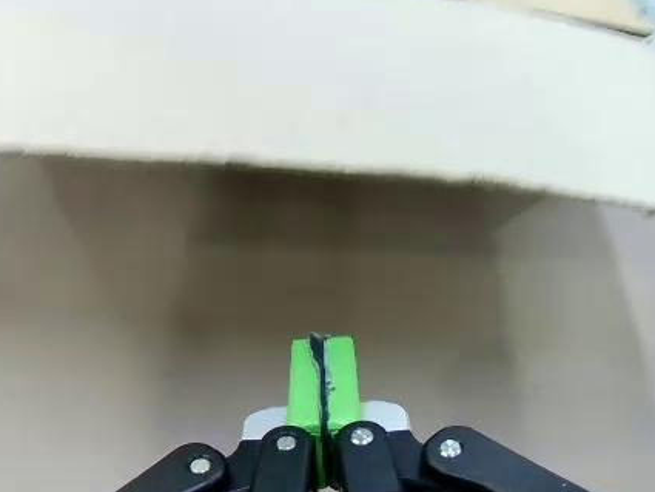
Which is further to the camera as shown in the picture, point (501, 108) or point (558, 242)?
point (558, 242)

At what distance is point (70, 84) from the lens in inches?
6.36

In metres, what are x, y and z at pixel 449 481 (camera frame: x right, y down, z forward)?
(0.025, 0.048, 0.105)

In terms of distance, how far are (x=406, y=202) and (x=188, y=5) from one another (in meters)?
0.15

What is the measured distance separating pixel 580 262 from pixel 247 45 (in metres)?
0.21

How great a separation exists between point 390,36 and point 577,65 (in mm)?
84

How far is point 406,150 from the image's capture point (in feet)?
0.53

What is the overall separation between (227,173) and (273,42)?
114 millimetres

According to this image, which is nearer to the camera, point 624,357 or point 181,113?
point 181,113

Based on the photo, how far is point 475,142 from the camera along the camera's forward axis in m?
0.17

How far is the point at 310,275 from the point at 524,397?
0.379 feet

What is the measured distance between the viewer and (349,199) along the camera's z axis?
11.56 inches

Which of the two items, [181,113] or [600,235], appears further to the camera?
[600,235]

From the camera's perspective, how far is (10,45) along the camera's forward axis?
172mm

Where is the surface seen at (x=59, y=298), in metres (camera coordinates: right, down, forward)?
(-0.121, 0.025, 0.233)

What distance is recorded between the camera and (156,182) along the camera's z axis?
281 mm

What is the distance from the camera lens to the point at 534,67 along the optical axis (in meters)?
0.21

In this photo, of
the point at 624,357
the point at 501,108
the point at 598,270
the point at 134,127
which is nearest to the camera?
the point at 134,127

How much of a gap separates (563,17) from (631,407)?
0.20 metres

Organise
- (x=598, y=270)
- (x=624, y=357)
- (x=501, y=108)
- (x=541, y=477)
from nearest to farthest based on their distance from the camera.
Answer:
(x=541, y=477)
(x=501, y=108)
(x=624, y=357)
(x=598, y=270)

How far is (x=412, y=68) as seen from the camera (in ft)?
0.62

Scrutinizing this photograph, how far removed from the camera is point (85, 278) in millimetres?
241

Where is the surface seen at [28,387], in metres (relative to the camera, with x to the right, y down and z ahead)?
(-0.124, 0.061, 0.205)
